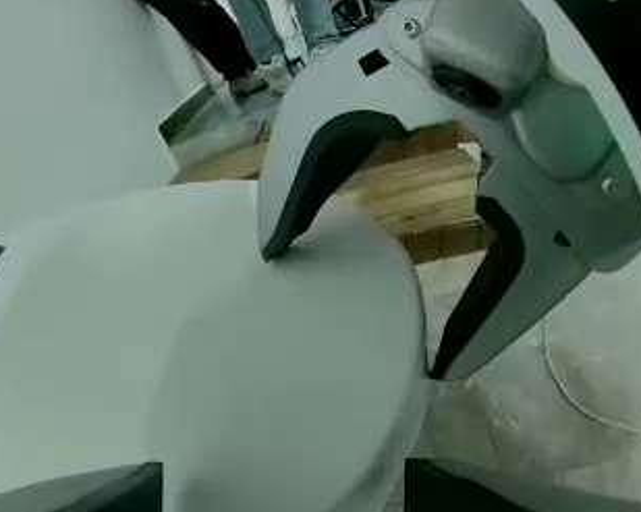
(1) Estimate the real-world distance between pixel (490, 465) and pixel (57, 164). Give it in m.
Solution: Just about 1.133 m.
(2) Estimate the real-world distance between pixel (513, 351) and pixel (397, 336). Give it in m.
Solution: Just about 0.555 m.
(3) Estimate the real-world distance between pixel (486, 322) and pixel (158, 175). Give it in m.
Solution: Just about 1.254 m.
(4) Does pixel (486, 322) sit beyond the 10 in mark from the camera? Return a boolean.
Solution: false
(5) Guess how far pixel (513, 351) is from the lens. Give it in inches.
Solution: It's about 21.2 in away.
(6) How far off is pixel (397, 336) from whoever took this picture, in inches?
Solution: Approximately 4.9 in.
